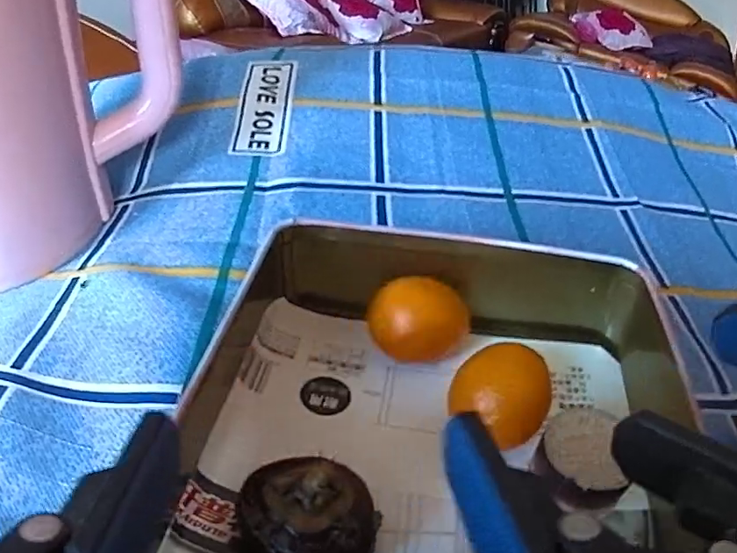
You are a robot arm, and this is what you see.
**Question:** If the arm swaps the places of the dark round fruit at (307, 515) and the orange at (419, 321), which way does the dark round fruit at (307, 515) travel in the image, left or right?
**Answer:** Right

**Question:** After mirroring the image horizontally, which of the two has the smaller x coordinate, the orange at (419, 321) or the dark round fruit at (307, 515)?
**Answer:** The orange

